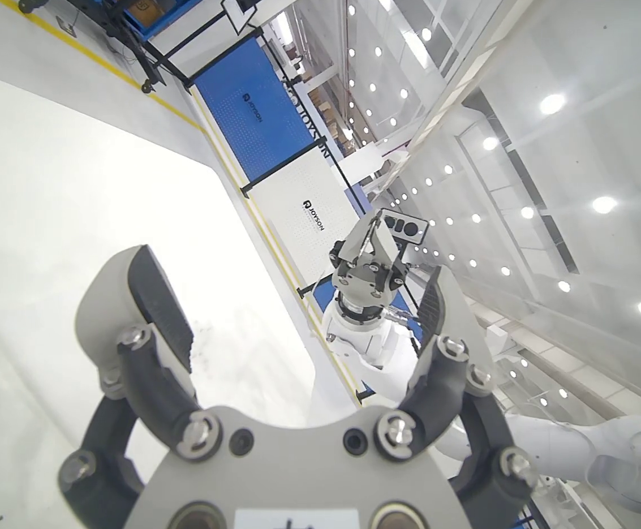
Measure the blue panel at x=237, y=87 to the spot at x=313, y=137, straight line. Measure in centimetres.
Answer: The distance from the blue panel at x=237, y=87 to the spot at x=313, y=137 is 109.7 cm.
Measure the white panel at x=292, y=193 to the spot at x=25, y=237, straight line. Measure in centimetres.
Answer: The distance from the white panel at x=292, y=193 to the spot at x=25, y=237 is 313.6 cm.
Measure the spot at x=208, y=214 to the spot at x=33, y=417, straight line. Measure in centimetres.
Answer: The distance from the spot at x=208, y=214 to the spot at x=33, y=417 is 42.1 cm.
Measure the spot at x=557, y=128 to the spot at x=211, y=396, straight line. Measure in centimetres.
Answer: The distance from the spot at x=557, y=128 to the spot at x=211, y=396 is 650.1 cm.
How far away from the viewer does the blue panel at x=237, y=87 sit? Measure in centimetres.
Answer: Looking through the camera, the blue panel at x=237, y=87 is about 302.2 cm away.
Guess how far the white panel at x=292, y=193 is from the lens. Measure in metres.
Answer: In this image, the depth of the white panel at x=292, y=193 is roughly 3.211 m.
